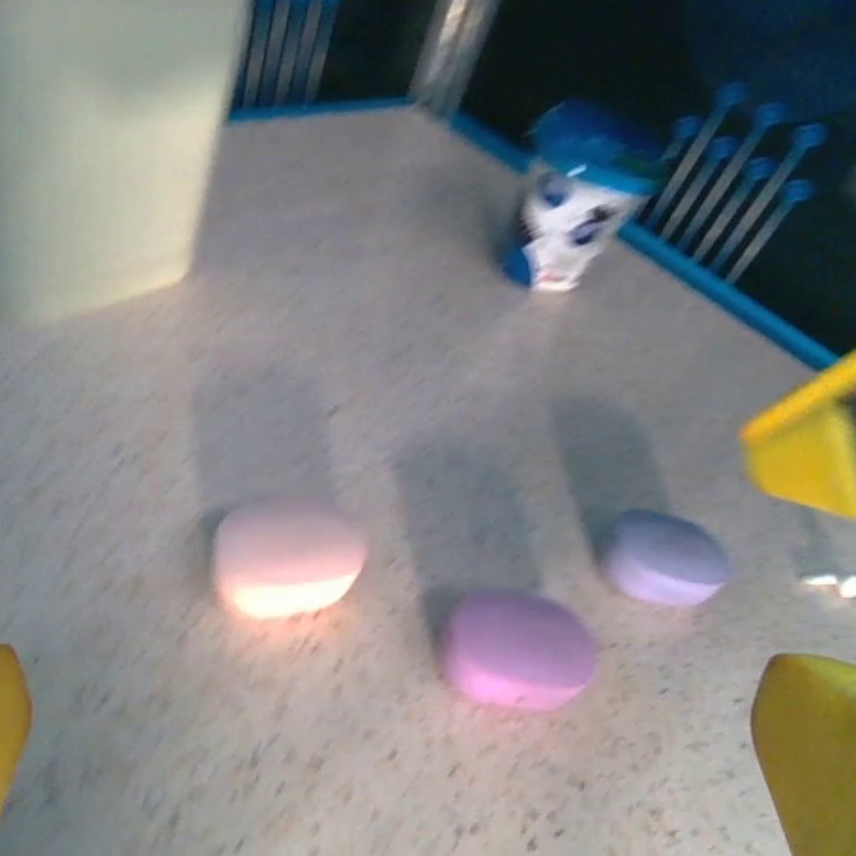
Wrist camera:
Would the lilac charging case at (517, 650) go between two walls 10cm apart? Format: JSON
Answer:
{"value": true}
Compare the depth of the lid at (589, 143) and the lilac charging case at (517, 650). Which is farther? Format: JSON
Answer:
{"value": "lid"}
